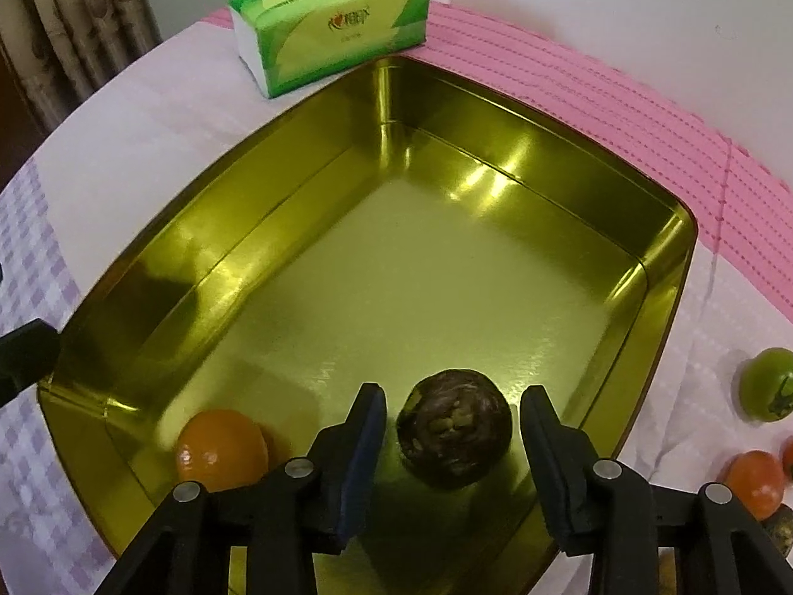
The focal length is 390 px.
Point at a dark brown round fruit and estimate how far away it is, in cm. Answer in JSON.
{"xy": [454, 428], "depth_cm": 11.7}
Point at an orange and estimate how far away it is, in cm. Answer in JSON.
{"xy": [222, 450], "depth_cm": 10.3}
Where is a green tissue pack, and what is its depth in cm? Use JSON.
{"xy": [329, 24], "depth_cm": 20.6}
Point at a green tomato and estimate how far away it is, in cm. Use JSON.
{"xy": [773, 384], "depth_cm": 13.3}
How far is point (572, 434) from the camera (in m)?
0.092
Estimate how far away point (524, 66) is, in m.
0.267
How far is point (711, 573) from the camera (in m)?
0.044
